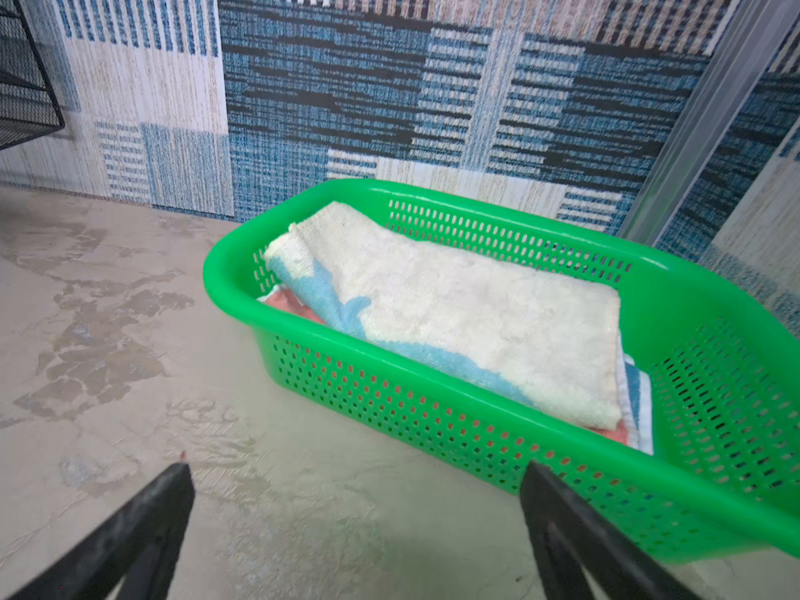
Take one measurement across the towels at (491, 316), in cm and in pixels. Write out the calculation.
Real size ~ 28.5 cm
Edge pixels: (281, 234), (648, 377)
Size in pixels = sqrt((648 - 281)**2 + (377 - 234)**2) = 394 px
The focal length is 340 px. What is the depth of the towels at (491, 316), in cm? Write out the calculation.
Distance from the camera = focal length * real size / size in pixels = 340 * 28.5 / 394 = 24.6 cm
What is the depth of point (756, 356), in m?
0.225
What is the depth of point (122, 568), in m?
0.068
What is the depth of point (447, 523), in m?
0.204
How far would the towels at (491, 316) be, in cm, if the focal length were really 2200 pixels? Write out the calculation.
Distance from the camera = focal length * real size / size in pixels = 2200 * 28.5 / 394 = 159.1 cm
